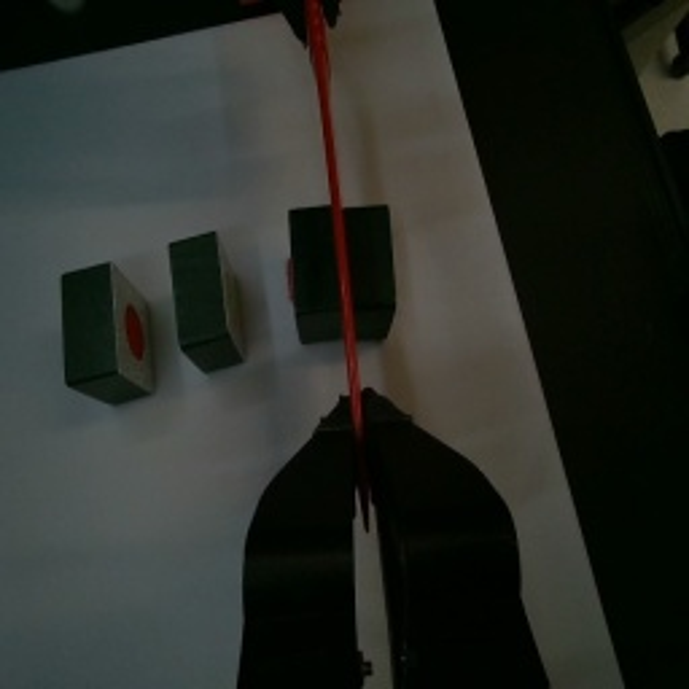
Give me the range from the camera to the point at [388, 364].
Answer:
Roughly 21.3 cm from the viewpoint.
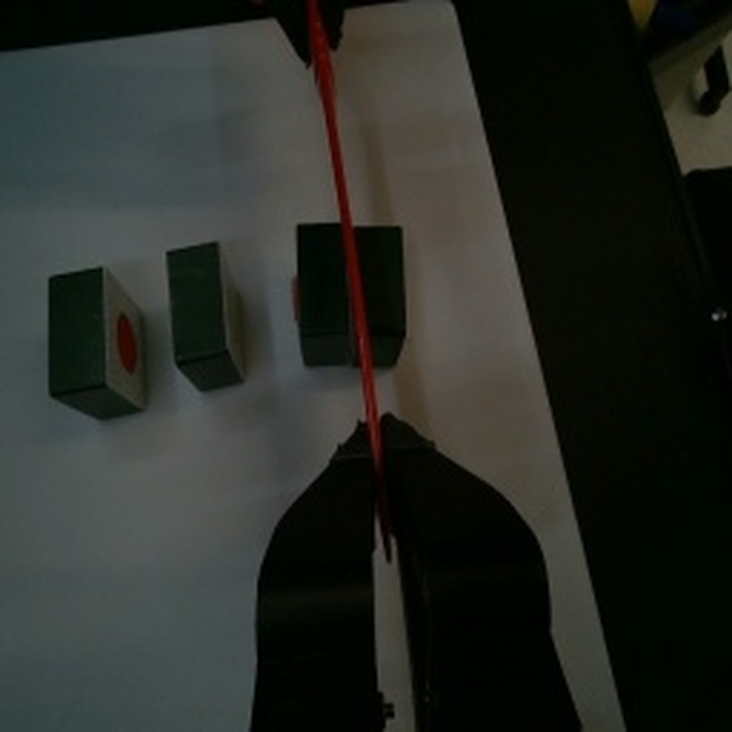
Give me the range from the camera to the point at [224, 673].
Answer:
Roughly 18.4 cm from the viewpoint.
